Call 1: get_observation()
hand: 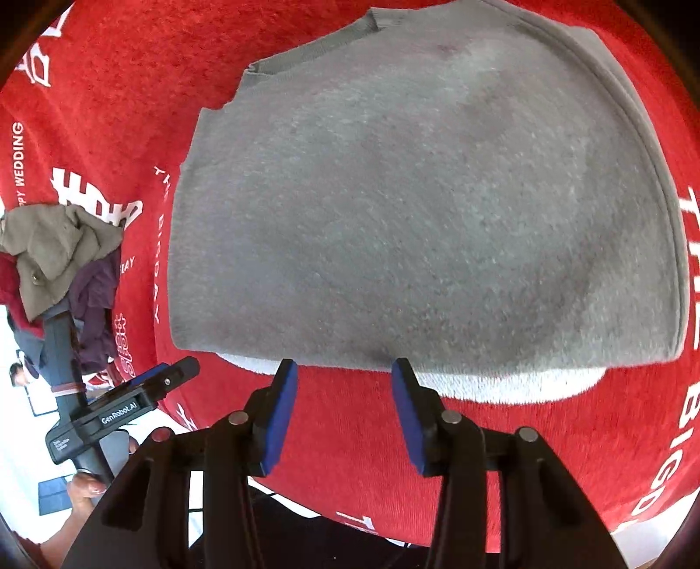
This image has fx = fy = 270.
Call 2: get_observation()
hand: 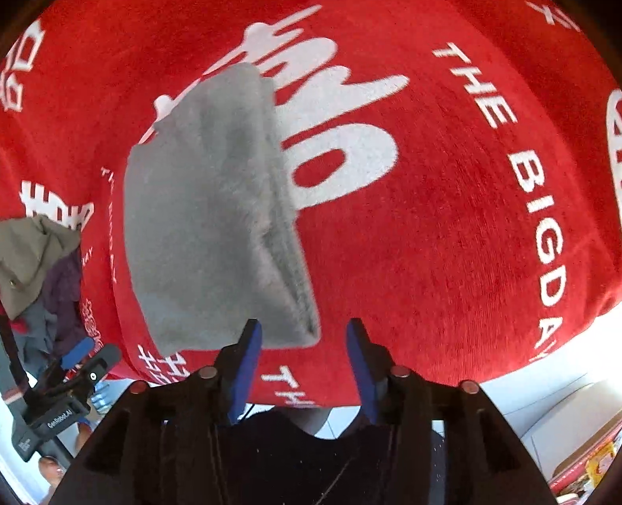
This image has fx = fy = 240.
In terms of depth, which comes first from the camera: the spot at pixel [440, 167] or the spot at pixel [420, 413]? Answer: The spot at pixel [420, 413]
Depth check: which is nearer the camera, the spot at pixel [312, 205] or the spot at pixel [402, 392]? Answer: The spot at pixel [402, 392]
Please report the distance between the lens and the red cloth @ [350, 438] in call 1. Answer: 17.4 cm
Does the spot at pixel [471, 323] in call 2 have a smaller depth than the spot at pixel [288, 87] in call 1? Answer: Yes
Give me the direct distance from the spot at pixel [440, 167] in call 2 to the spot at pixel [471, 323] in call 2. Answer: 11.2 cm
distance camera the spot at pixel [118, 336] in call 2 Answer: 39.0 cm
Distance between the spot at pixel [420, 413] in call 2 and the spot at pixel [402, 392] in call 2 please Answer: 1.2 cm
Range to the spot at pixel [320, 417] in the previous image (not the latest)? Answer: 18.6 cm
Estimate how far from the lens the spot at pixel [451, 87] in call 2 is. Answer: 13.3 cm
